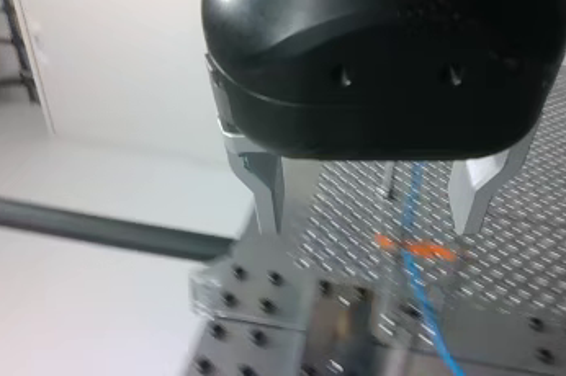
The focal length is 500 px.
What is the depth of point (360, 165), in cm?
56.8
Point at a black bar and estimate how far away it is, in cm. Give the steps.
Pixel: (100, 229)
Edges: (101, 244), (106, 217)
Size in pixels = √((106 - 101)² + (244 - 217)²) = 27 px
Actual size ≈ 2.7 cm
Depth = focal length · actual size / size in pixels = 500 · 2.7 / 27 = 50.0 cm
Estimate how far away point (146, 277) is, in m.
1.318
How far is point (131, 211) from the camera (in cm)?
150.8
